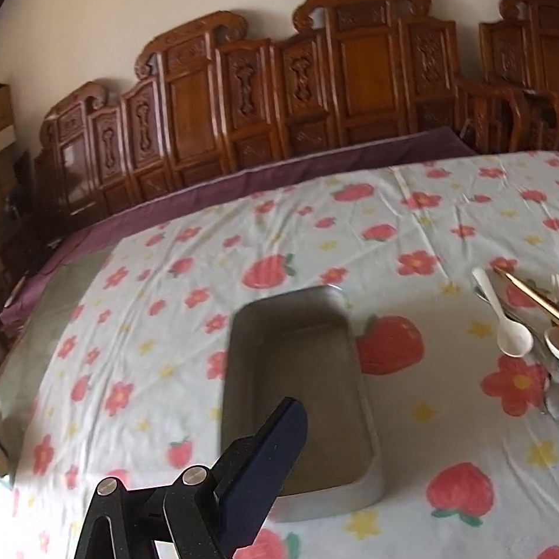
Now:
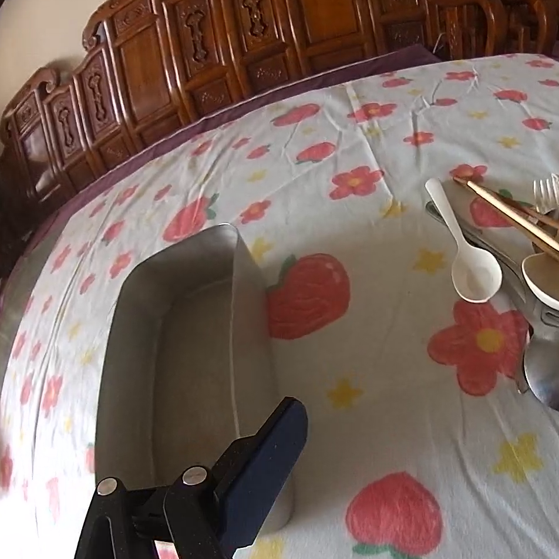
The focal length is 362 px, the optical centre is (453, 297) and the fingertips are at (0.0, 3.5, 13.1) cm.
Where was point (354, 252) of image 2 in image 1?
[423, 317]
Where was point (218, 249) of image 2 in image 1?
[321, 304]
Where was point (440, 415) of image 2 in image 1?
[491, 427]
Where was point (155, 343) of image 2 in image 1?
[252, 369]
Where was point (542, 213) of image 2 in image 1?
[558, 299]
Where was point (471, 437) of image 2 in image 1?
[512, 441]
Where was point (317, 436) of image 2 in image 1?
[403, 440]
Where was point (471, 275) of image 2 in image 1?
[510, 339]
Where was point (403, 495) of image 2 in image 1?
[467, 477]
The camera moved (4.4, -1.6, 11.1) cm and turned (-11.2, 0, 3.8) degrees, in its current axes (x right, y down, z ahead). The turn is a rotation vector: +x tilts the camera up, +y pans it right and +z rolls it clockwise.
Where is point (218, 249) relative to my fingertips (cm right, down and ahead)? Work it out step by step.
Match in image 1: (321, 304)
Lens distortion: too large to triangulate
Estimated depth ≈ 23.9 cm
Right of the camera ≈ -18.4 cm
Down from the camera ≈ -3.8 cm
Offset = (right, down, depth) − fingertips = (-18.4, -3.8, 23.9) − (0.0, 3.5, 13.1) = (-18.4, -7.3, 10.8) cm
If I closed now, would that point be between the fingertips? no
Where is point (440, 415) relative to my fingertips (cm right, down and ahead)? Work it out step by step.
Match in image 1: (491, 427)
Lens distortion: too large to triangulate
Estimated depth ≈ 19.1 cm
Right of the camera ≈ -0.7 cm
Down from the camera ≈ 6.5 cm
Offset = (right, down, depth) − fingertips = (-0.7, 6.5, 19.1) − (0.0, 3.5, 13.1) = (-0.7, 3.0, 6.0) cm
If I closed now, would that point be between the fingertips? no
